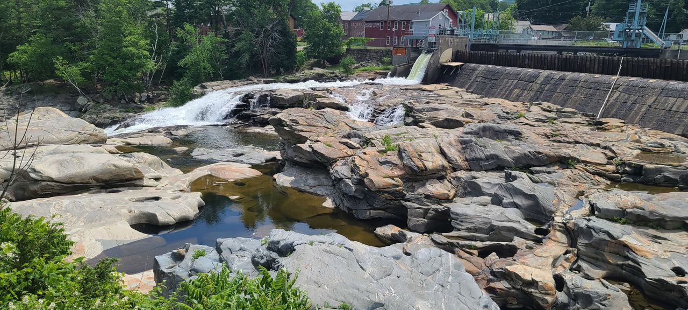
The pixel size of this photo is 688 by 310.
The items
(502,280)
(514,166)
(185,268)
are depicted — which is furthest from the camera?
(514,166)

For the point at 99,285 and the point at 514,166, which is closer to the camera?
the point at 99,285

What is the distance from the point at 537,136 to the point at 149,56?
33.3 metres

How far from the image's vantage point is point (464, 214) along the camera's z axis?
46.1ft

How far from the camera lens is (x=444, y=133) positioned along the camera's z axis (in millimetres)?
20047

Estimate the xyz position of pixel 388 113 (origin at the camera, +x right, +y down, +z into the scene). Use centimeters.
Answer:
(281, -260, 2884)

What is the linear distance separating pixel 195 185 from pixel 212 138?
918 centimetres

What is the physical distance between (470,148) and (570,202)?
405cm

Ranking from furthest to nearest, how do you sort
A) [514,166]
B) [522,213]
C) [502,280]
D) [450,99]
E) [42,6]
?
[42,6], [450,99], [514,166], [522,213], [502,280]

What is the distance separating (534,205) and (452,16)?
2110 inches

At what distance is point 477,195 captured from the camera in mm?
15453

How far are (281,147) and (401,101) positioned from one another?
10.4 m

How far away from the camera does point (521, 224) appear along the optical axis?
1317cm

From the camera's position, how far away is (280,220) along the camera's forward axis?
16.5 metres

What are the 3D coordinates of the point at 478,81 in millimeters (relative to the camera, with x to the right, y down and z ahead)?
(9621, -5242, 32969)

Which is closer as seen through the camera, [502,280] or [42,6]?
[502,280]

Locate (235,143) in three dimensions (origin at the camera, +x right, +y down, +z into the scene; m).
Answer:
(-6.37, -0.68, 27.16)

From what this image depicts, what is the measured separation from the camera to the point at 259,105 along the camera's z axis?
109ft

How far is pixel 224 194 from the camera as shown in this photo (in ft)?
61.6

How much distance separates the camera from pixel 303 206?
17734 mm

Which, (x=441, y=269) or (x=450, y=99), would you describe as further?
(x=450, y=99)

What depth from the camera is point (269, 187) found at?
64.7ft

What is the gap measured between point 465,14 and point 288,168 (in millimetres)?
53492
